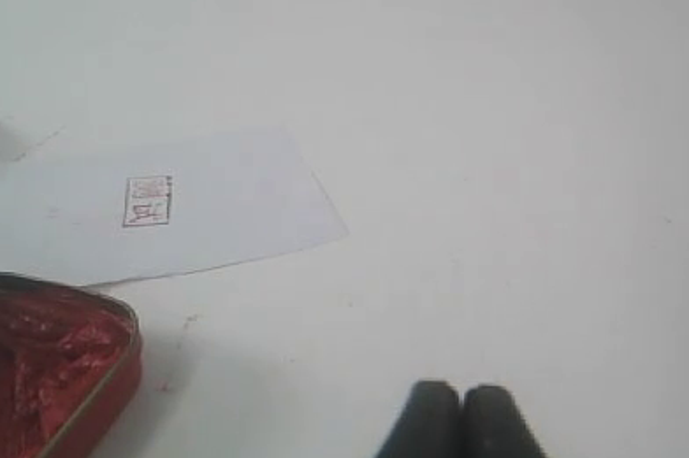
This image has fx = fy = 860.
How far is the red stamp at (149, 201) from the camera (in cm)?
39.3
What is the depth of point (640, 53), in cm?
57.0
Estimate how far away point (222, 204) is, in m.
0.411
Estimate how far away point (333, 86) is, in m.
0.510
